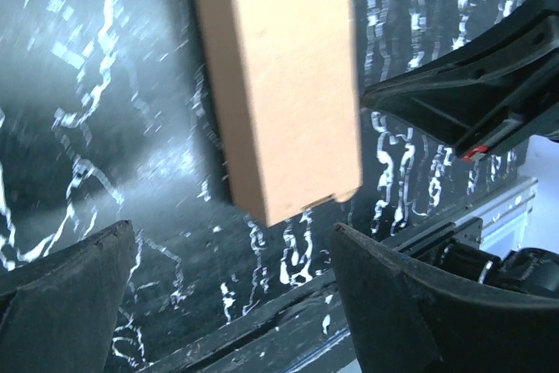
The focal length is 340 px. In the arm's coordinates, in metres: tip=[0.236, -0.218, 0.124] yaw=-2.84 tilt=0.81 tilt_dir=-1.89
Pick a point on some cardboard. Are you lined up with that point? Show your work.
Cardboard: pixel (277, 42)
Spot straight below the gripper: (152, 182)
Error right in the image ≈ 0.064 m
Error up in the image ≈ 0.091 m
Image right, in the arm's axes = (cos(yaw), sin(yaw)) = (cos(-2.84), sin(-2.84)) = (-0.955, -0.297)
Image up, in the arm's axes = (-sin(yaw), cos(yaw)) = (0.297, -0.955)
Move = error right × image right + error up × image up = 0.064 × (-0.955, -0.297) + 0.091 × (0.297, -0.955) = (-0.034, -0.106) m
New position = tip + move = (0.236, -0.218) + (-0.034, -0.106) = (0.202, -0.324) m
Distance to move = √((-0.034)² + (-0.106)²) = 0.111 m
Lined up (within 0.02 m)? 0.111 ≥ 0.02, so no
